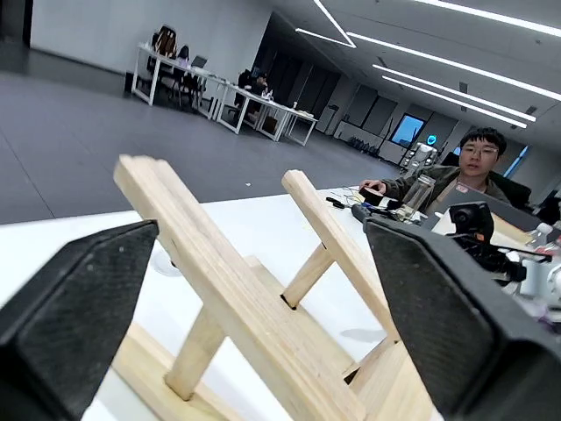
Estimate the camera's range to the surface at (435,286).
The depth is 6.3 cm.

Estimate the camera's range to the surface at (395,238).
The depth is 7.9 cm.

Estimate the camera's range to the surface at (88,349).
The depth is 6.7 cm.

Estimate the camera's range to the surface at (202,403).
The depth is 22.7 cm.

